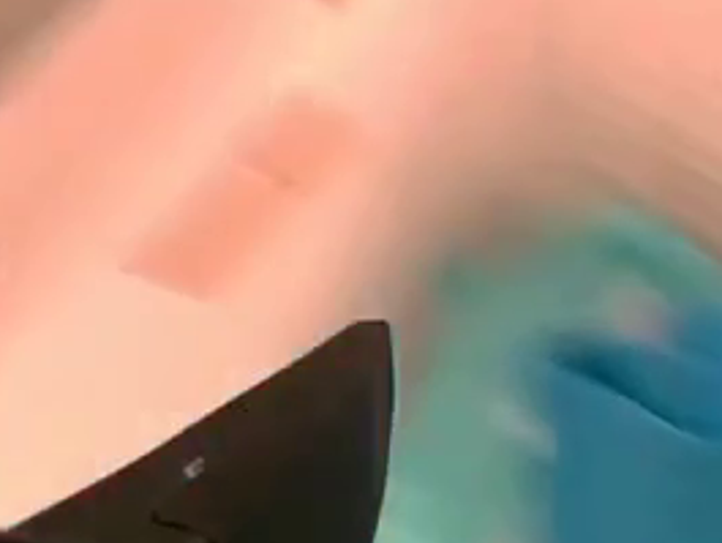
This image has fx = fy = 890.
### Which sits closer to the camera, the surface at (497,233) or the surface at (260,361), in this frame?
the surface at (260,361)

### What's the spatial distance between the surface at (628,143) and the surface at (655,15)?
4 inches

### Report the depth value at the surface at (608,222).
13 inches

### Estimate depth: the surface at (655,15).
12 inches

### Estimate depth: the surface at (628,143).
15 inches

### Camera-wise, the surface at (173,320) or the surface at (9,113), which is closer?
the surface at (173,320)

